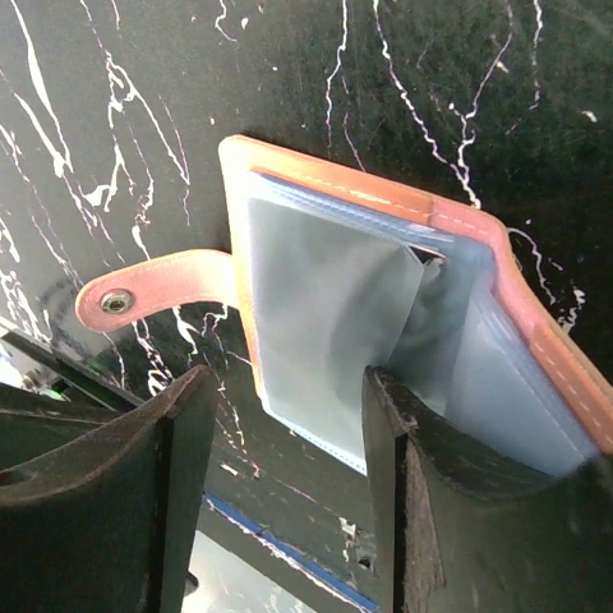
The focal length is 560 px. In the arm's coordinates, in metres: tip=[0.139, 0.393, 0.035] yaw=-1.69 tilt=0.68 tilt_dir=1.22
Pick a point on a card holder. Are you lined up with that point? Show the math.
Card holder: pixel (368, 277)
Where the gripper would land if it went straight down: (317, 347)
Gap right in the picture ≈ 0.014 m
Gap up in the picture ≈ 0.032 m
Picture right, in the arm's axes = (cos(yaw), sin(yaw)) = (cos(-1.69), sin(-1.69)) = (-0.119, -0.993)
Picture up, in the arm's axes = (-sin(yaw), cos(yaw)) = (0.993, -0.119)
Move = gap right * picture right + gap up * picture up = 0.014 * (-0.119, -0.993) + 0.032 * (0.993, -0.119) = (0.030, -0.018) m
Goal = tip + move = (0.139, 0.393) + (0.030, -0.018) = (0.169, 0.375) m
Length of the move = sqrt(0.030^2 + (-0.018)^2) = 0.035 m
Lined up (within 0.02 m)? 0.035 >= 0.02, so no
